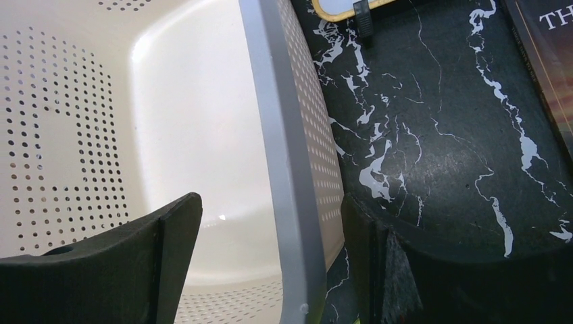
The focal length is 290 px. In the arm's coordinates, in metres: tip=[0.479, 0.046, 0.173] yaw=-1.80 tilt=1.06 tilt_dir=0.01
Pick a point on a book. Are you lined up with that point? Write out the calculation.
Book: pixel (542, 17)
Spot straight below the gripper: (333, 200)
Error right in the image ≈ 0.177 m
Error up in the image ≈ 0.146 m
Image right, in the arm's axes = (cos(yaw), sin(yaw)) = (cos(-1.80), sin(-1.80)) = (-0.227, -0.974)
Image up, in the arm's axes = (-sin(yaw), cos(yaw)) = (0.974, -0.227)
Move = error right · image right + error up · image up = 0.177 · (-0.227, -0.974) + 0.146 · (0.974, -0.227) = (0.102, -0.206) m
Target = tip + move = (0.479, 0.046) + (0.102, -0.206) = (0.581, -0.160) m
Length of the move = √(0.102² + (-0.206)²) = 0.230 m
Lined up (within 0.02 m)? 0.230 ≥ 0.02, so no
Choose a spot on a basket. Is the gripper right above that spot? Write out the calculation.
Basket: pixel (161, 98)
Spot straight below the gripper: (333, 200)
Error right in the image ≈ -0.211 m
Error up in the image ≈ 0.129 m
Image right, in the arm's axes = (cos(yaw), sin(yaw)) = (cos(-1.80), sin(-1.80)) = (-0.227, -0.974)
Image up, in the arm's axes = (-sin(yaw), cos(yaw)) = (0.974, -0.227)
Move = error right · image right + error up · image up = -0.211 · (-0.227, -0.974) + 0.129 · (0.974, -0.227) = (0.174, 0.176) m
Target = tip + move = (0.479, 0.046) + (0.174, 0.176) = (0.653, 0.222) m
Length of the move = √(0.174² + 0.176²) = 0.247 m
Lined up (within 0.02 m)? 0.247 ≥ 0.02, so no
